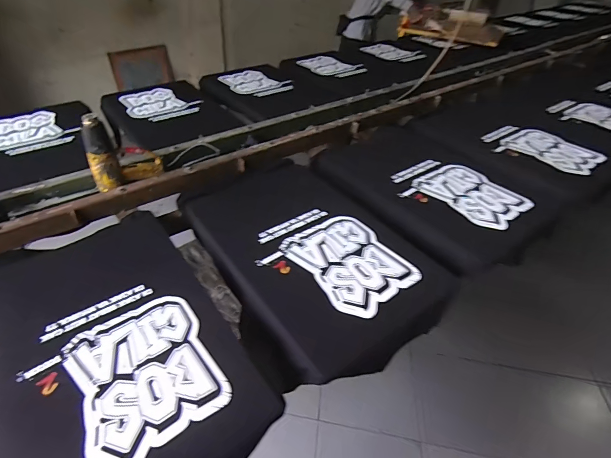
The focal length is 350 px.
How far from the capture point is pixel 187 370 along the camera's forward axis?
589mm

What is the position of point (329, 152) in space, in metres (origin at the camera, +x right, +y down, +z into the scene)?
(0.075, -0.265, 1.226)

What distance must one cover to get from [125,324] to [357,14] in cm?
244.3

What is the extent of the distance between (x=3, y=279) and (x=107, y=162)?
36.8 centimetres

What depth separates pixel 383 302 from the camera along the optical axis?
74.3 cm

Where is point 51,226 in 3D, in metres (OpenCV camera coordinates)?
(-0.640, -0.007, 0.817)

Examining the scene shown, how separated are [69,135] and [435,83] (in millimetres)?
1536

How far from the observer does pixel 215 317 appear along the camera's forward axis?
0.67m

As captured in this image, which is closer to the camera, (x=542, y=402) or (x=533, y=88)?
(x=533, y=88)

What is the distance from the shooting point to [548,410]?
2.04m

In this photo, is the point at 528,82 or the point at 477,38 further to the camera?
the point at 477,38

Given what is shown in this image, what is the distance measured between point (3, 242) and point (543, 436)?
8.429 ft

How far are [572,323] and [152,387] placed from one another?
2.22 meters

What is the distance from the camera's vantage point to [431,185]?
108.9 cm

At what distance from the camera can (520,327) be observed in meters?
2.07

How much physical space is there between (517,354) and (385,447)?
3.582 ft

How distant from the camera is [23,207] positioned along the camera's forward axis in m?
0.84

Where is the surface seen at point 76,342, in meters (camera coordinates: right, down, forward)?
(-0.421, 0.209, 0.598)

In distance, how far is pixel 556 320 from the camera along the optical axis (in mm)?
2030

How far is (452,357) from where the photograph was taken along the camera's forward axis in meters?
1.86

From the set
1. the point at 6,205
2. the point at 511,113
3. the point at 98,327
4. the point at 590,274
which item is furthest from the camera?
the point at 590,274

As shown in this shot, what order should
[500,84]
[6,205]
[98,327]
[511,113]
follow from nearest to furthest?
[98,327], [6,205], [511,113], [500,84]

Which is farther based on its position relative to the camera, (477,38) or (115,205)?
(477,38)
